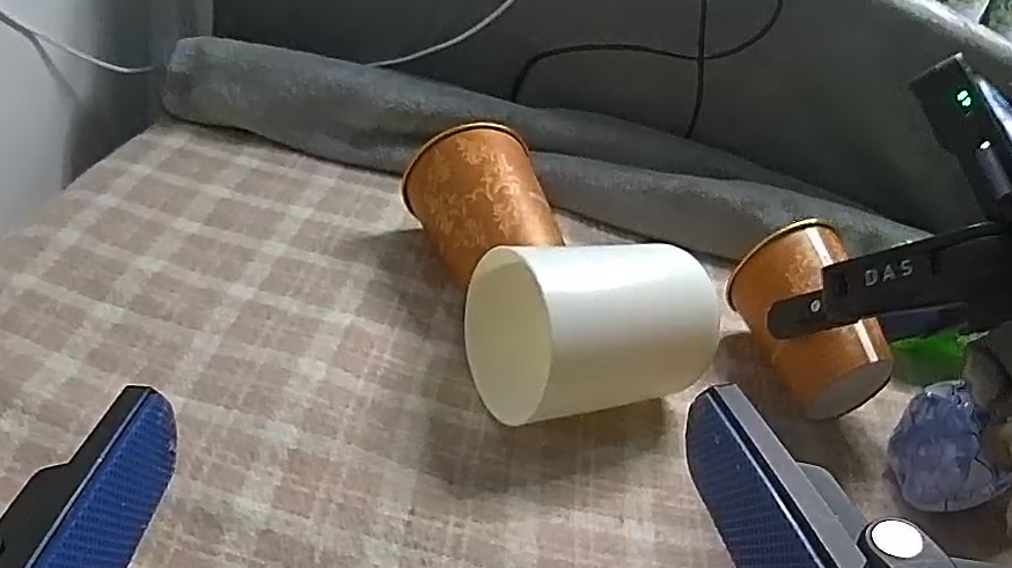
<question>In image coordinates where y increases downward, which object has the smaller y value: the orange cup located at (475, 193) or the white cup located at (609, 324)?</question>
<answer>the orange cup</answer>
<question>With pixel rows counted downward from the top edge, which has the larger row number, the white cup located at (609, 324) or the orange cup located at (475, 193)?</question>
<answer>the white cup</answer>
